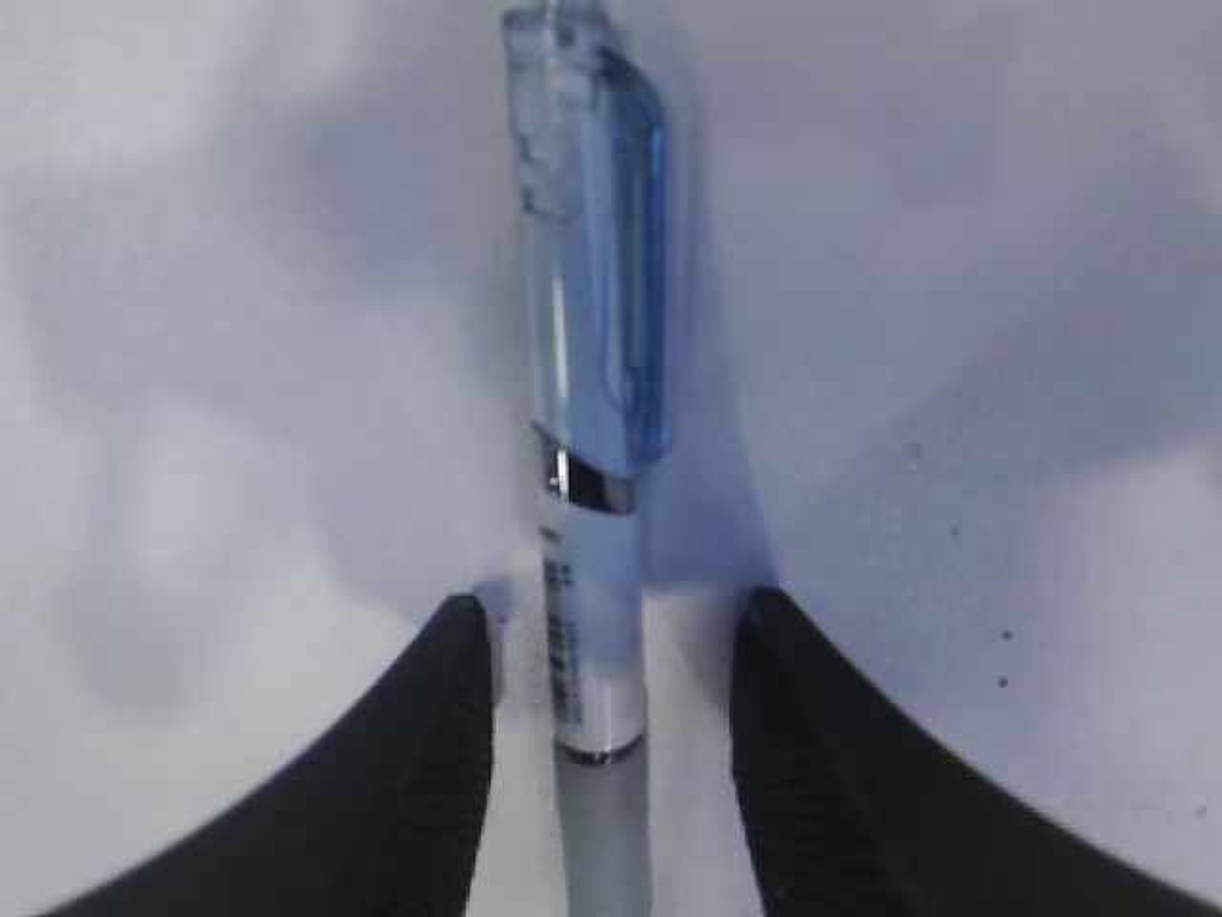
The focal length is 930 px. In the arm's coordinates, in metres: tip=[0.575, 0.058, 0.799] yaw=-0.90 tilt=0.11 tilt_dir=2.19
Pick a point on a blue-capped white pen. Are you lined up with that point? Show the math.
Blue-capped white pen: pixel (594, 383)
Going straight down, the gripper lands at: (605, 618)
Offset right in the picture ≈ -0.001 m
Offset up in the picture ≈ 0.035 m
Picture right, in the arm's axes = (cos(yaw), sin(yaw)) = (cos(-0.90), sin(-0.90)) = (0.622, -0.783)
Picture up, in the arm's axes = (-sin(yaw), cos(yaw)) = (0.783, 0.622)
Move = offset right × picture right + offset up × picture up = -0.001 × (0.622, -0.783) + 0.035 × (0.783, 0.622) = (0.027, 0.023) m
New position = tip + move = (0.575, 0.058) + (0.027, 0.023) = (0.602, 0.081) m
Length of the move = √(0.027² + 0.023²) = 0.035 m
Lined up (within 0.02 m)? 0.035 ≥ 0.02, so no
